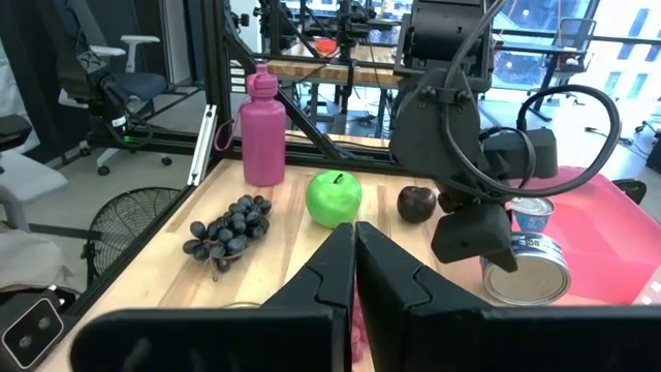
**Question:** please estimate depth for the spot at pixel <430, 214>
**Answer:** approximately 49.5 centimetres

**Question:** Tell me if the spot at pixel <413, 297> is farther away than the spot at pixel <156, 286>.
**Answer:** no

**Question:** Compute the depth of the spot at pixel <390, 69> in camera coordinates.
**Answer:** approximately 156.6 centimetres

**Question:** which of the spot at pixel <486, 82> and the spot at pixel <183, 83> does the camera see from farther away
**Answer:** the spot at pixel <183, 83>

